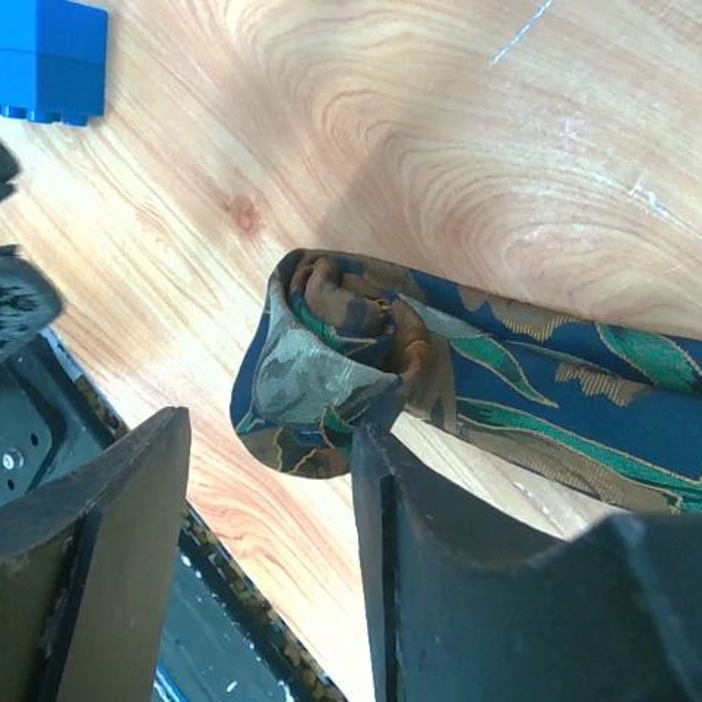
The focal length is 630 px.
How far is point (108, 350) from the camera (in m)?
0.28
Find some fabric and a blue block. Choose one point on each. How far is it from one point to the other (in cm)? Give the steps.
Fabric: at (670, 423), depth ≈ 14.8 cm
Blue block: at (41, 88), depth ≈ 22.4 cm
Gap across the image ≈ 21.1 cm
Depth gap = 22.4 − 14.8 = 7.6 cm
Straight-line distance = √(gap across the image² + depth gap²) = √(21.1² + 7.6²) = 22.4 cm
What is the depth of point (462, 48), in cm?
17.0
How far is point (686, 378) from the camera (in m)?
0.15
